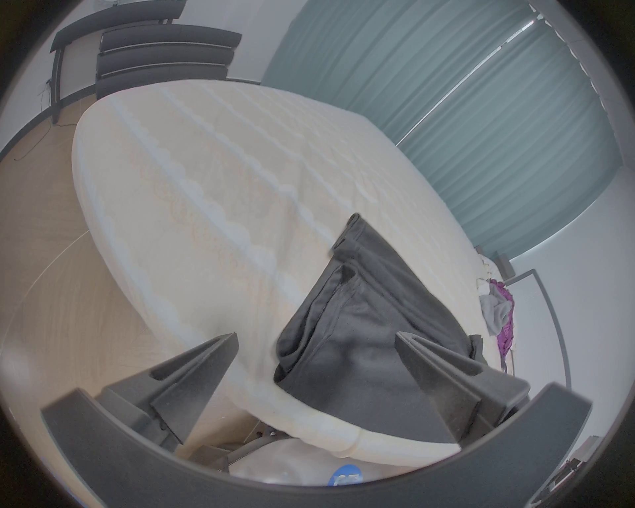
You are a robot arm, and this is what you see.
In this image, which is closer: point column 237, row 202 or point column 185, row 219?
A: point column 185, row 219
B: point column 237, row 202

A

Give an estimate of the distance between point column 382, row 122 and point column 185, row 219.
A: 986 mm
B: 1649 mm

B

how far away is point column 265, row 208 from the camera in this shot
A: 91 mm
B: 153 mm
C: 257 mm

B

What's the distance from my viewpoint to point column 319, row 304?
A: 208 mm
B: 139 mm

B

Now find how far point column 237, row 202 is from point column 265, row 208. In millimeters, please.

26 mm

